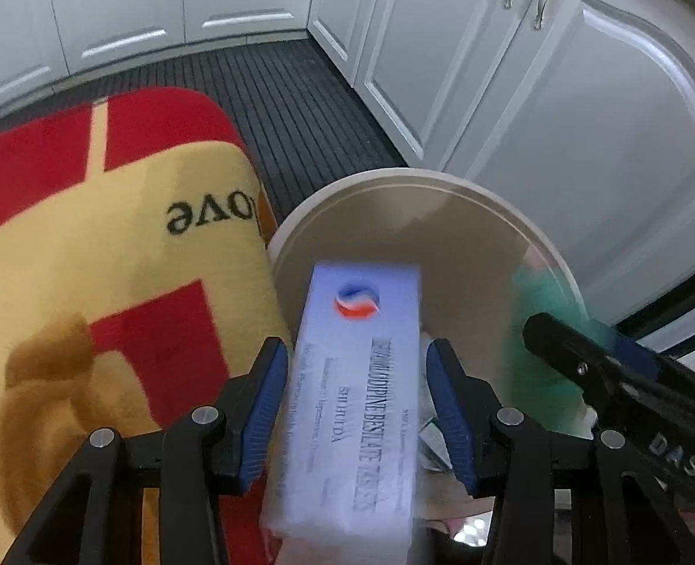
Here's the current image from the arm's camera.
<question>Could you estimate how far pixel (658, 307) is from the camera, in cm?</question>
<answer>About 36.4 cm.</answer>
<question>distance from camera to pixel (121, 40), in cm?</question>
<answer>I'd say 84.3 cm.</answer>
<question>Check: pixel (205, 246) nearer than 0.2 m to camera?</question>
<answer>yes</answer>
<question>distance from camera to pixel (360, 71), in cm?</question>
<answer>Close to 90.4 cm.</answer>
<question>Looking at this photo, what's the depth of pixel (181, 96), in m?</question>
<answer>Around 0.201 m.</answer>
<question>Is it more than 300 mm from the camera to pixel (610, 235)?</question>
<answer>yes</answer>
